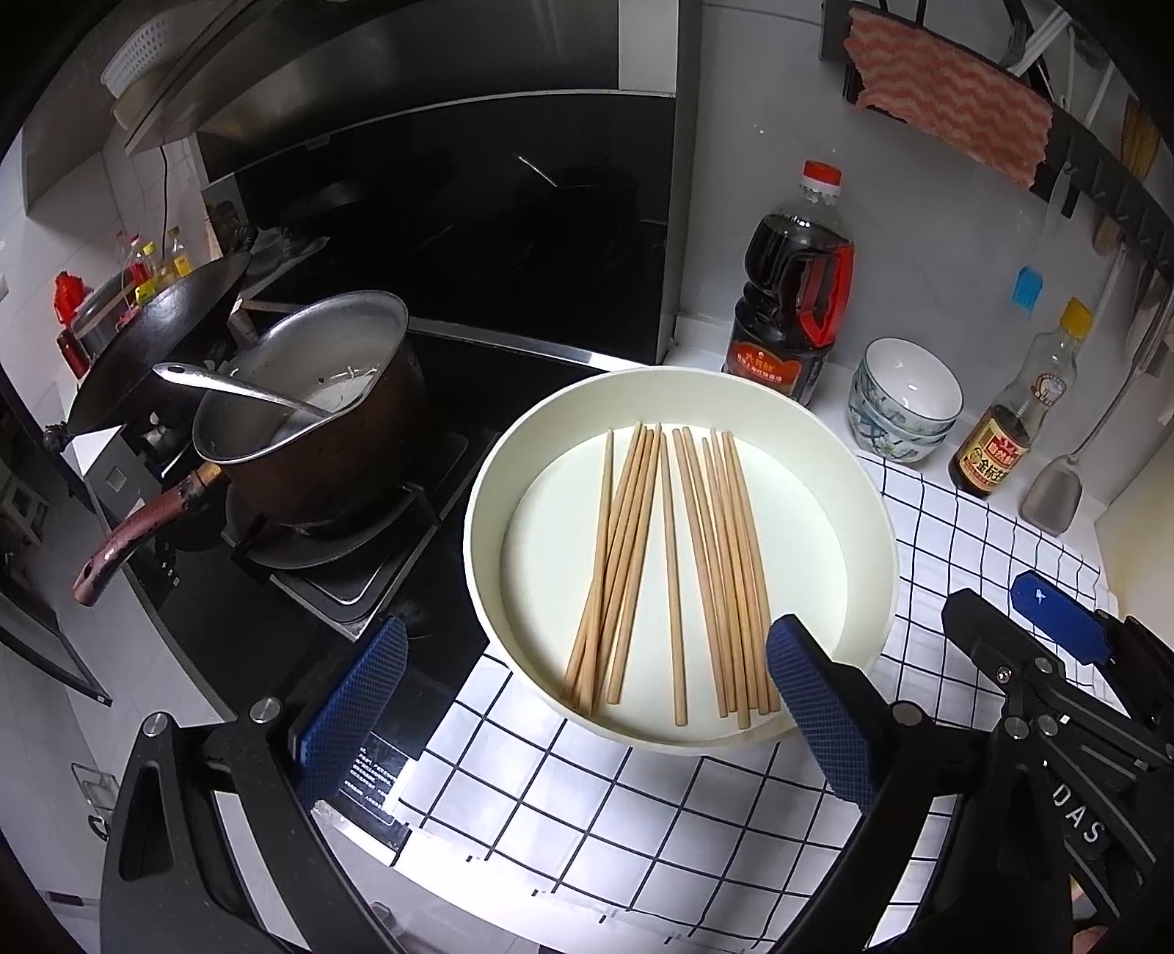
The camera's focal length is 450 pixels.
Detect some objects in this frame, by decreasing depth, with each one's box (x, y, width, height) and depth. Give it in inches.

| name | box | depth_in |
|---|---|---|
| brown saucepan | [73, 291, 355, 314] | 14.5 |
| patterned ceramic bowl | [856, 338, 107, 99] | 13.8 |
| wooden chopstick | [596, 424, 64, 264] | 13.1 |
| wooden chopstick | [606, 424, 57, 280] | 12.3 |
| black gas stove | [132, 321, 495, 524] | 12.1 |
| wooden chopstick | [683, 427, 54, 287] | 12.1 |
| wooden chopstick | [721, 432, 49, 284] | 10.4 |
| wooden chopstick | [577, 429, 37, 285] | 10.1 |

